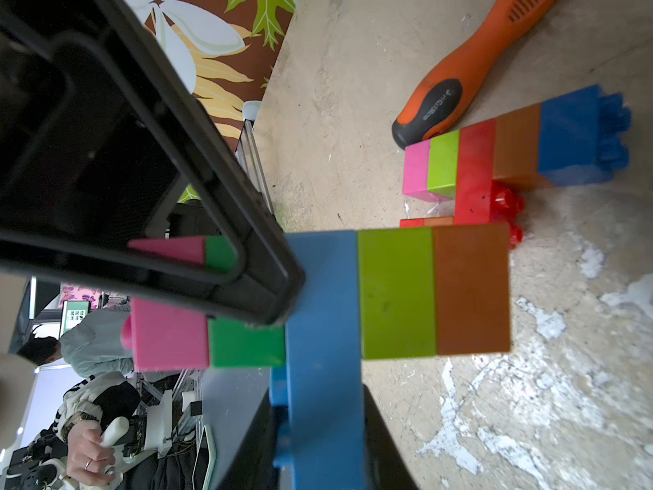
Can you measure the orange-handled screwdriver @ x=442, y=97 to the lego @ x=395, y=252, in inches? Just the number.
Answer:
6.0
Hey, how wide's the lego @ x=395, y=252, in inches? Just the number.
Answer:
0.7
